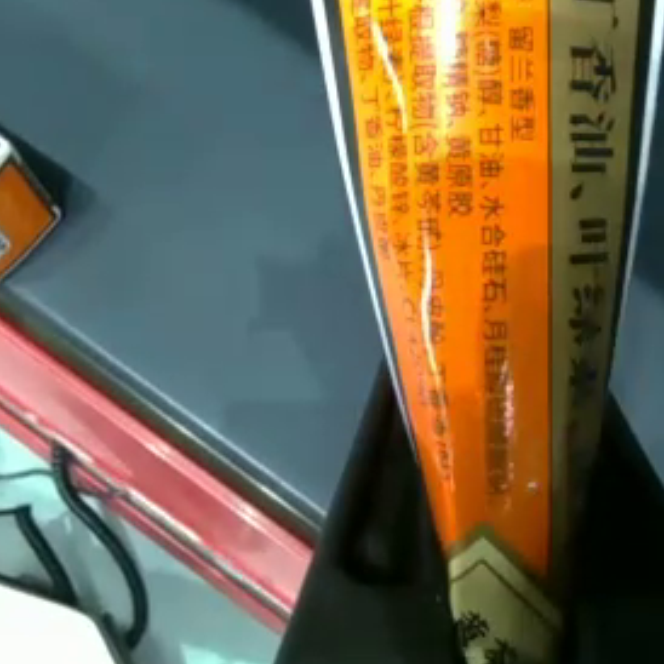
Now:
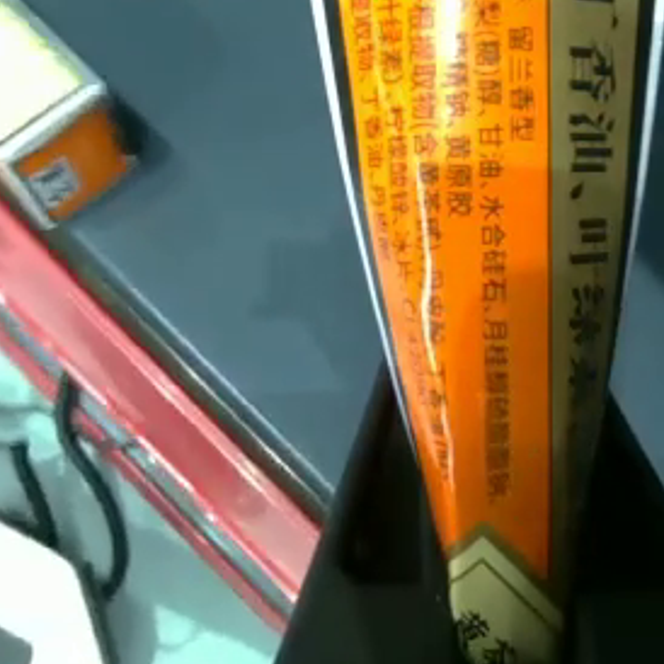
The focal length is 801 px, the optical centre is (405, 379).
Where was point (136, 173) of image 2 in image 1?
[62, 225]
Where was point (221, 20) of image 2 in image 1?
[127, 65]
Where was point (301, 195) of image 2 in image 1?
[228, 219]
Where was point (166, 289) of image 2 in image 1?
[109, 329]
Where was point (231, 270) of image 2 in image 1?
[170, 301]
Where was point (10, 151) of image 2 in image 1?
out of view
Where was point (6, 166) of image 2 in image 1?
out of view
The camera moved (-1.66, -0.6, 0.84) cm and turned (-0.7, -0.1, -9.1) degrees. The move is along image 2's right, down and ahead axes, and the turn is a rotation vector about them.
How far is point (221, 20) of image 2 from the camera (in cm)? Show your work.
Match in image 1: (127, 65)
Lens distortion: small
With the camera's turn undone = (127, 65) rotated by (0.7, 0.1, 9.1) degrees = (181, 14)
Disparity in x = 181 - 221 = -40 px
Pixels from centre = 181 - 405 = -224 px
Depth = (focal length · move right - pixels from centre · move ahead) / disparity = (801 · (-1.66) - (-224) · 0.84) / (-40) = (-1329.66 - (-188.16)) / (-40) = -1141.5 / (-40) = 28.5 cm
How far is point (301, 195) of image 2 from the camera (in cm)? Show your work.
Match in image 1: (228, 219)
Lens distortion: small
With the camera's turn undone = (228, 219) rotated by (0.7, 0.1, 9.1) degrees = (257, 183)
Disparity in x = 257 - 301 = -44 px
Pixels from centre = 257 - 405 = -148 px
Depth = (focal length · move right - pixels from centre · move ahead) / disparity = (801 · (-1.66) - (-148) · 0.84) / (-44) = (-1329.66 - (-124.32)) / (-44) = -1205.34 / (-44) = 27.4 cm
